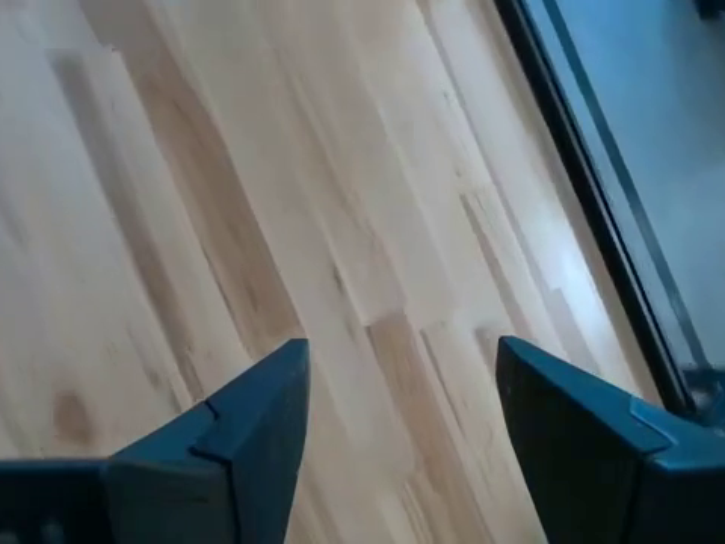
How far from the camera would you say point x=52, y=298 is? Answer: 29.6 cm.
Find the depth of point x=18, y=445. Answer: 27.7 cm.
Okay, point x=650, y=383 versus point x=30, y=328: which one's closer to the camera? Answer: Point x=30, y=328.
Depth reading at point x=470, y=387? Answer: 40.9 cm.
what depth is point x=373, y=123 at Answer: 41.3 cm.
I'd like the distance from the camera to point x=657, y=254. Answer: 195.9 cm.
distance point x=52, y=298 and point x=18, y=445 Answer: 8.5 cm.
